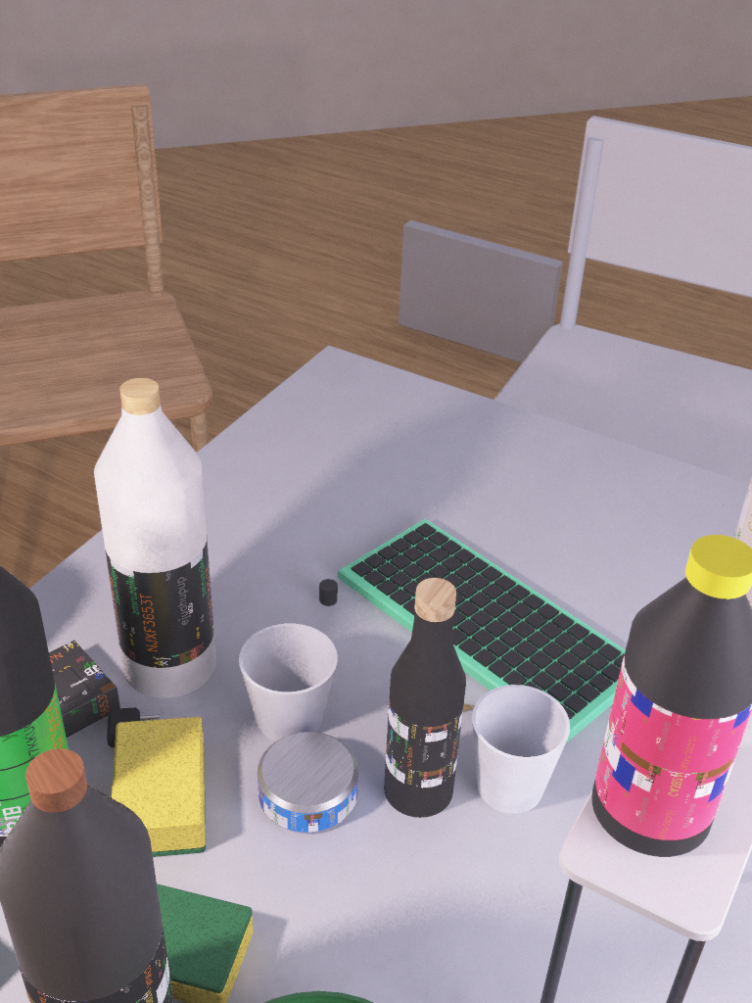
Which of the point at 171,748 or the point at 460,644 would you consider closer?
the point at 171,748

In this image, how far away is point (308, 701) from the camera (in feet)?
3.242

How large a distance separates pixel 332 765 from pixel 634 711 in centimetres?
44.7

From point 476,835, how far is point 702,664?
476 mm

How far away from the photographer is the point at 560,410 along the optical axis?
193.3cm

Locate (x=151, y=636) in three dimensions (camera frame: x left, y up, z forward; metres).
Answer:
(0.199, -0.119, 1.017)

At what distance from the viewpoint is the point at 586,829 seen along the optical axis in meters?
0.626

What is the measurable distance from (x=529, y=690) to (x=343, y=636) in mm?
231

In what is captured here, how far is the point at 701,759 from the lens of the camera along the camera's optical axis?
0.564 metres

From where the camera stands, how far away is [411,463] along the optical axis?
1.368 m

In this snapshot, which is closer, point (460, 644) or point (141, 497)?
point (141, 497)

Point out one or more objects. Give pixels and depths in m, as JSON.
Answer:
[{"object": "cup", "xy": [517, 734], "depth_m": 1.001}, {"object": "can", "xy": [307, 782], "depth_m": 0.953}]

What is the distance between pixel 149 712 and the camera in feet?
3.450

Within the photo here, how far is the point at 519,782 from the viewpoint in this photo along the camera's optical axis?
3.083 ft

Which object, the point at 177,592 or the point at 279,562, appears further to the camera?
the point at 279,562

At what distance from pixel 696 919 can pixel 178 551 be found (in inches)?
20.94

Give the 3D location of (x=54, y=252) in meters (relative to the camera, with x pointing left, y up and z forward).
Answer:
(0.586, 0.454, 2.096)

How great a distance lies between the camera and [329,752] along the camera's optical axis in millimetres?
978
